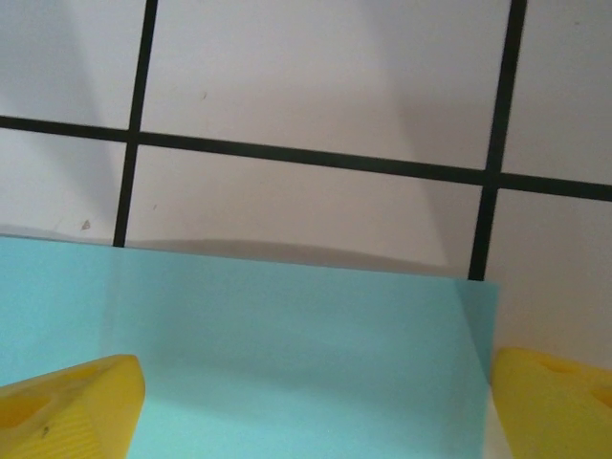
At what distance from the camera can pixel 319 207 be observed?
0.332 feet

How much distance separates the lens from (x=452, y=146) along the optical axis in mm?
95

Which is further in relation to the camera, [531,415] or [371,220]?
[371,220]

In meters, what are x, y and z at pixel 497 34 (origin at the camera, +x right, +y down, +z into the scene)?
(0.048, -0.050, 0.093)

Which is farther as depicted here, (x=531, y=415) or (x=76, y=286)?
(x=76, y=286)

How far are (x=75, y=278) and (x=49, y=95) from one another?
0.057 m

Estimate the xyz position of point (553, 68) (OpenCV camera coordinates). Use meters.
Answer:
(0.060, -0.040, 0.091)

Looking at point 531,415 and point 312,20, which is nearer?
point 531,415

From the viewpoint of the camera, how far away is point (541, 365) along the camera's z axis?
78 millimetres

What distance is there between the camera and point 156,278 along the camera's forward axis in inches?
4.31

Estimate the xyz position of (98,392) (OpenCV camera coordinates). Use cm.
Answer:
(-4.3, 3.3, 7.7)

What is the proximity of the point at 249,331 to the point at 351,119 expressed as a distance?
64mm

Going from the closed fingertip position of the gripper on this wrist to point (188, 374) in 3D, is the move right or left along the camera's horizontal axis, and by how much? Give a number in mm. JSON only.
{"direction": "left", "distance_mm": 36}

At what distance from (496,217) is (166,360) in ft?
0.322

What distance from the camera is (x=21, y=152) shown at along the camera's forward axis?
117 mm

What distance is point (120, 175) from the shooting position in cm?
11.1

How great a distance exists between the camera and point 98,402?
77 mm

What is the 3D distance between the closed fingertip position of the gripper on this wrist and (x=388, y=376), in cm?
2.1

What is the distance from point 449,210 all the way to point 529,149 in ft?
0.079

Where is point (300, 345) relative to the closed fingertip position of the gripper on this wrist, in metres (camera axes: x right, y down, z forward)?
(-0.003, -0.004, 0.009)

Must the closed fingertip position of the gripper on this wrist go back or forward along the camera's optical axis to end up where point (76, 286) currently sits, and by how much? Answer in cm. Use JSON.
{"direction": "forward", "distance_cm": 2.1}

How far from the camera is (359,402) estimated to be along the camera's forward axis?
0.327ft

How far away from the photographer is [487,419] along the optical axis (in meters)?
0.094

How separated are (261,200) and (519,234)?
6.7 centimetres

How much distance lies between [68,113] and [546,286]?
14.2cm
